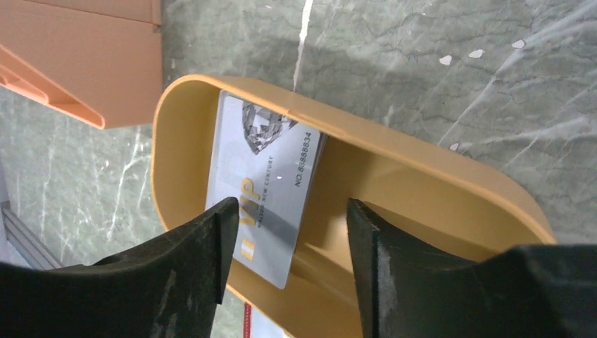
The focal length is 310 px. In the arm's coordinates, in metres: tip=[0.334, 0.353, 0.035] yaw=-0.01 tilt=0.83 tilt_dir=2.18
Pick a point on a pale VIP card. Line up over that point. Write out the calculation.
Pale VIP card: pixel (266, 146)
Where the gripper would land: (292, 205)
Error right in the image ≈ -0.006 m
Error up in the image ≈ 0.030 m
Image right, in the arm's axes = (cos(yaw), sin(yaw)) = (cos(-0.01), sin(-0.01)) = (1.000, -0.010)
Image up, in the arm's axes = (-sin(yaw), cos(yaw)) = (0.010, 1.000)
Move = error right × image right + error up × image up = -0.006 × (1.000, -0.010) + 0.030 × (0.010, 1.000) = (-0.006, 0.030) m
New position = tip + move = (0.334, 0.353) + (-0.006, 0.030) = (0.328, 0.383) m
Distance to move = √((-0.006)² + 0.030²) = 0.031 m
Lined up to begin with (within 0.02 m)? 0.031 ≥ 0.02, so no
